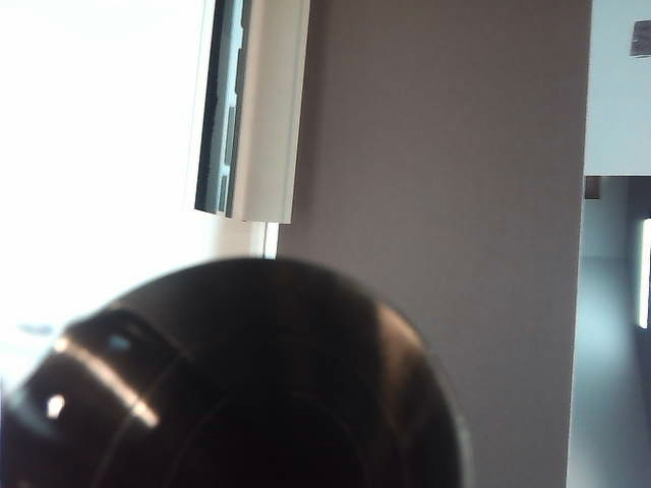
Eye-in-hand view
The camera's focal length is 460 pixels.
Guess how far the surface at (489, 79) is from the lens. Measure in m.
about 0.475 m
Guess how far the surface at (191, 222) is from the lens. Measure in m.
about 0.443 m
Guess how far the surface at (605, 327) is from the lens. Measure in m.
about 5.080 m
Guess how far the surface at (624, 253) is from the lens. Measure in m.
about 5.078 m
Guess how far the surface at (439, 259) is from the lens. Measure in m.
about 0.477 m
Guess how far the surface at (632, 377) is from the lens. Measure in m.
about 4.741 m
